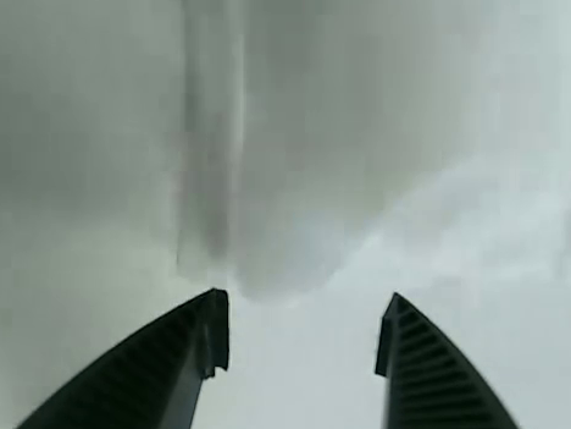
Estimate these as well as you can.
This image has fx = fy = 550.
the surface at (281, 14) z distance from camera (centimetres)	13.4
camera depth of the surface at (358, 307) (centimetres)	16.5
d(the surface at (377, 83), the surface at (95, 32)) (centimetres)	7.1
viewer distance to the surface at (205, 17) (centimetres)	13.3
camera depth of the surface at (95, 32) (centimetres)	13.5
